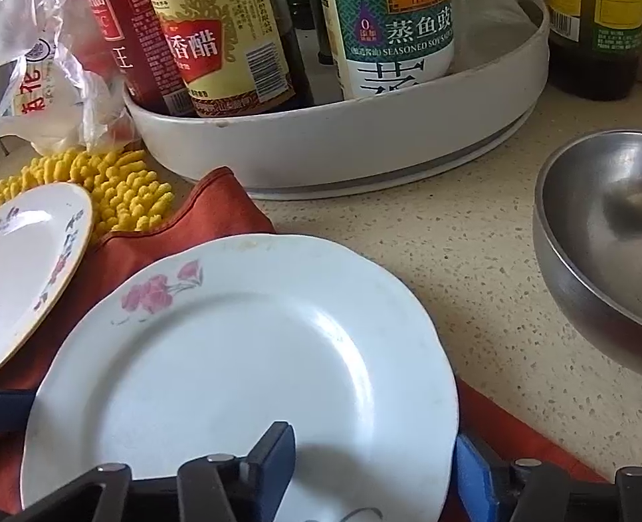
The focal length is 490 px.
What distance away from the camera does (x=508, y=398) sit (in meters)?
0.167

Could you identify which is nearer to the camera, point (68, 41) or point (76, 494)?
point (76, 494)

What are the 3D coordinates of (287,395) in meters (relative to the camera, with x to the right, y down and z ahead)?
(-0.013, 0.049, 0.177)

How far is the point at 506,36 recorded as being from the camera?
24.4 cm

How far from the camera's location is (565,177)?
0.576 ft

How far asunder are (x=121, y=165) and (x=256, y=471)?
26.9 cm

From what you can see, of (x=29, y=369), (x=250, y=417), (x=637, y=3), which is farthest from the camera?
(x=637, y=3)

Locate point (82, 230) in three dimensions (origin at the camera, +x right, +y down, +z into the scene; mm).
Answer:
(-133, -20, 253)

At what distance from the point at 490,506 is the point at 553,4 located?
31.6 centimetres

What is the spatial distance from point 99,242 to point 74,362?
0.073 meters

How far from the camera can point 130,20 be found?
0.238m

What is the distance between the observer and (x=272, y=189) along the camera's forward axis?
0.873 feet

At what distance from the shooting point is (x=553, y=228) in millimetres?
165

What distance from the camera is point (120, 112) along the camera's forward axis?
0.932ft

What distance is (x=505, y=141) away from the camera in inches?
10.87

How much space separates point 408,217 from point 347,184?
0.123ft

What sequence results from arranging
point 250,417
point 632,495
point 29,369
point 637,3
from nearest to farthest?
point 632,495, point 250,417, point 29,369, point 637,3

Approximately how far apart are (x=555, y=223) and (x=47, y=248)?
27.2 centimetres

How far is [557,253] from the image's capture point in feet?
0.465

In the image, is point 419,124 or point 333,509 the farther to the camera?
point 419,124

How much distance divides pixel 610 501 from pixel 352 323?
12.3cm

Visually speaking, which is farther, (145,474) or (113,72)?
(113,72)

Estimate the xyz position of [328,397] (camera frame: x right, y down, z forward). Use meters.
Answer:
(0.002, 0.049, 0.173)
